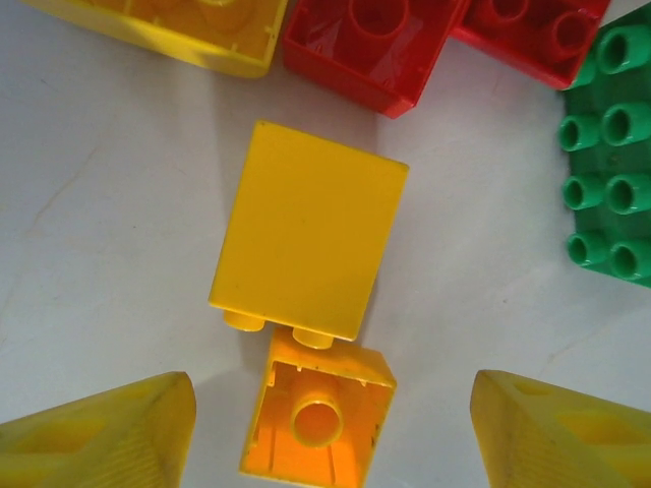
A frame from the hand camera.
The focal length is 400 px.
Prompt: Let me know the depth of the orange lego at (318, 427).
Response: About 0.100 meters

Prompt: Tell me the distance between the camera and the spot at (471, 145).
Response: About 0.111 meters

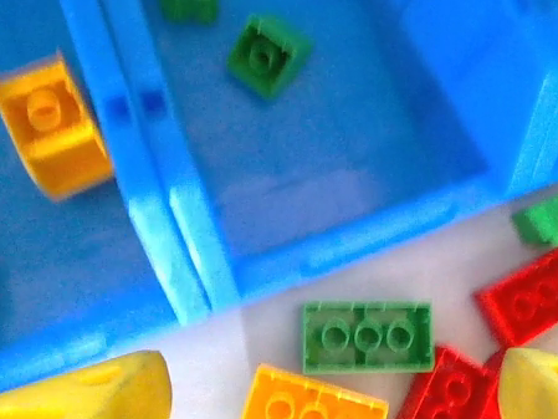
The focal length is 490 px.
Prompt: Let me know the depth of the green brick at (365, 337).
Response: About 0.236 meters

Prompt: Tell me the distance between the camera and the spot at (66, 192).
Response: About 0.233 meters

